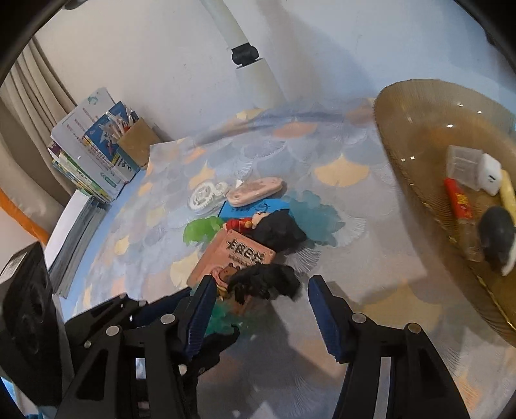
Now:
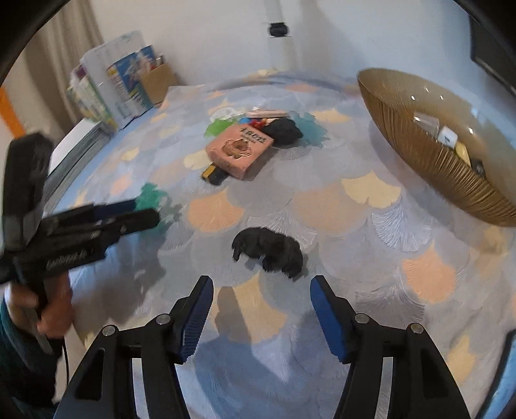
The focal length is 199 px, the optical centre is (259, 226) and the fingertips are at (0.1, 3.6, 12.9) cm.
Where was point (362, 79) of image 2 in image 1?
[377, 113]
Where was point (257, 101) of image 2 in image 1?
[240, 165]
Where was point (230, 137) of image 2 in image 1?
[215, 263]
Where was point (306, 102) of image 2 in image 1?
[303, 155]
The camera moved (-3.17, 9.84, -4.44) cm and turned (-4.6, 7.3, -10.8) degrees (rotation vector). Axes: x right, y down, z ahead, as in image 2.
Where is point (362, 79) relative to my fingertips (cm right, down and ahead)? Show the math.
Match in image 1: (377, 113)
Lens distortion: too large to triangulate
Depth ≈ 15.3 cm
Right of the camera ≈ 11.5 cm
Down from the camera ≈ -16.4 cm
Offset = (right, down, depth) − fingertips = (11.5, -16.4, 15.3) − (0.1, 3.6, 12.9) = (11.4, -20.0, 2.4) cm
Is that point where the fingertips would close? no
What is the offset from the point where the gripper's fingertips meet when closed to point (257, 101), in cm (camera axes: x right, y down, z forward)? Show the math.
Match in image 1: (240, 165)
Lens distortion: too large to triangulate
Depth ≈ 26.6 cm
Right of the camera ≈ -0.4 cm
Down from the camera ≈ -19.6 cm
Offset = (right, down, depth) − fingertips = (-0.4, -19.6, 26.6) − (0.1, 3.6, 12.9) = (-0.5, -23.2, 13.7) cm
Is that point where the fingertips would close? no
